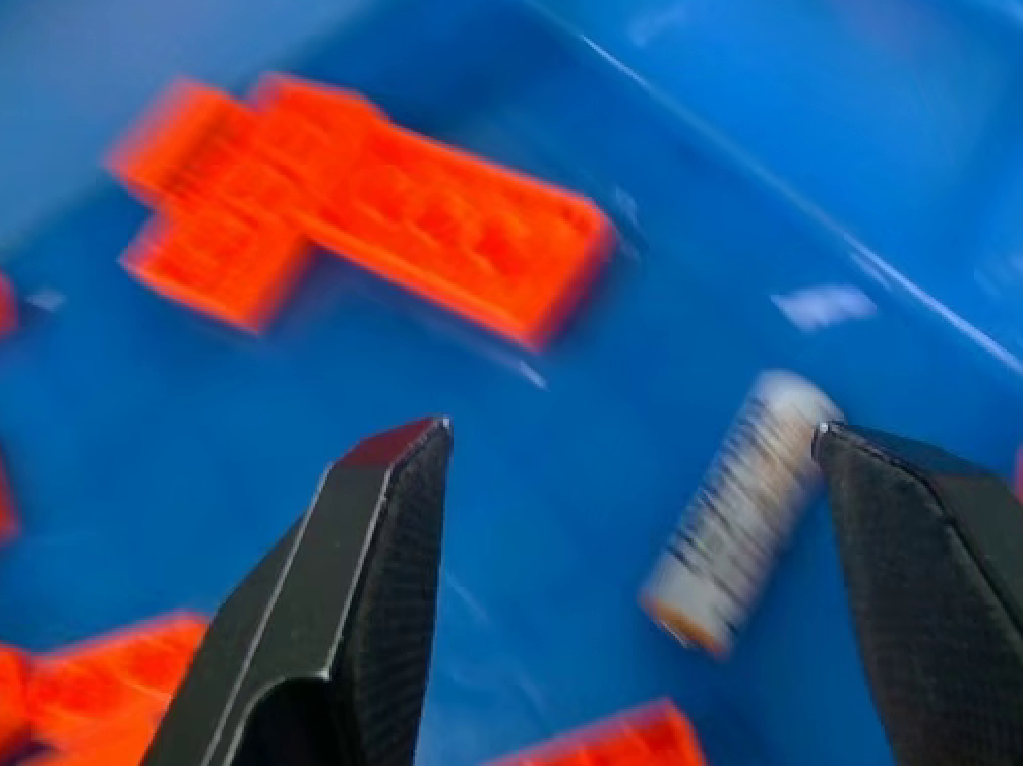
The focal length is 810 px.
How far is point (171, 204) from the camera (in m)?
0.196
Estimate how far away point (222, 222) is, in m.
0.191
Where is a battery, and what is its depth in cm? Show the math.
Position in the image: (710, 576)
Endpoints: (699, 487), (789, 534)
Span in pixels = √((789 - 699)² + (534 - 487)²) = 102 px
Actual span ≈ 1.8 cm
Distance from the camera = focal length · actual span / span in pixels = 810 · 1.8 / 102 = 14.3 cm
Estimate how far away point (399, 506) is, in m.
0.076
